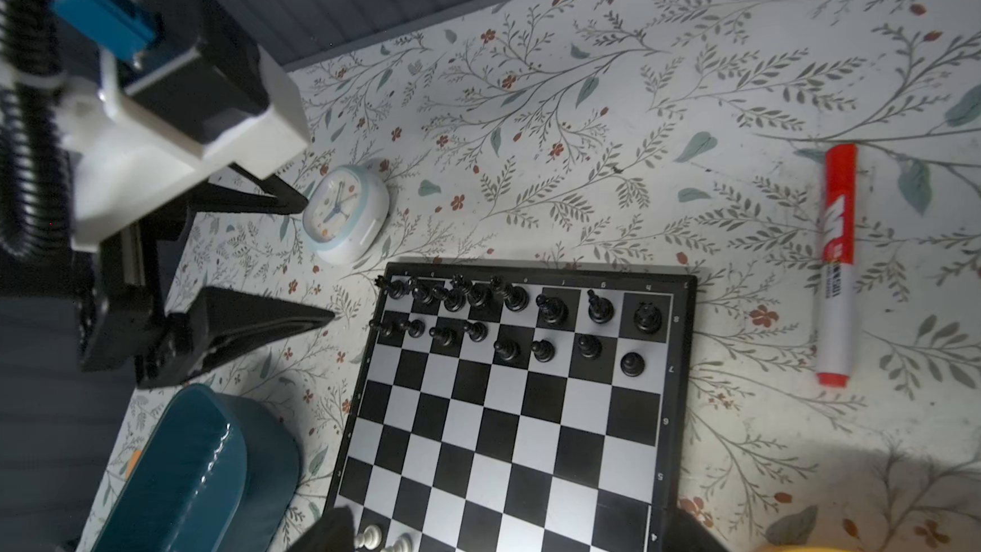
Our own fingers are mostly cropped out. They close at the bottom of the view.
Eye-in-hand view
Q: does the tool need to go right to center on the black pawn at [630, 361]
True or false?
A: True.
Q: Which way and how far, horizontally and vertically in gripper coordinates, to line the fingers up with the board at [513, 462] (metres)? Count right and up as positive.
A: (+0.006, -0.128)
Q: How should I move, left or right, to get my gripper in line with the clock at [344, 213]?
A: left
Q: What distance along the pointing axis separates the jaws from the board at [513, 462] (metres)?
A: 0.140
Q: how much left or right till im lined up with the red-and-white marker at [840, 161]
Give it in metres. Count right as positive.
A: +0.213
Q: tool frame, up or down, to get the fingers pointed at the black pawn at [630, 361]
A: down
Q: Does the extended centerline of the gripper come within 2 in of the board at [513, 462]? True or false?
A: False.
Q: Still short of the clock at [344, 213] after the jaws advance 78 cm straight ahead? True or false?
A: False.
